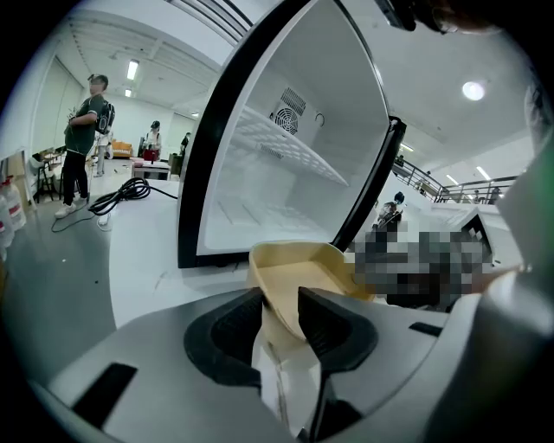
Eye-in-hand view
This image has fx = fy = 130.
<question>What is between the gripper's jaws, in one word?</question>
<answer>Container</answer>
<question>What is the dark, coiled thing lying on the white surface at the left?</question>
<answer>It is a bundled black cable.</answer>
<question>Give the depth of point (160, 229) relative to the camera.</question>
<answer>7.8 inches.</answer>
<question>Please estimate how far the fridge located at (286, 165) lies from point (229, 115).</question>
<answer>13.1 inches.</answer>
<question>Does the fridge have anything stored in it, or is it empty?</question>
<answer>It looks empty</answer>
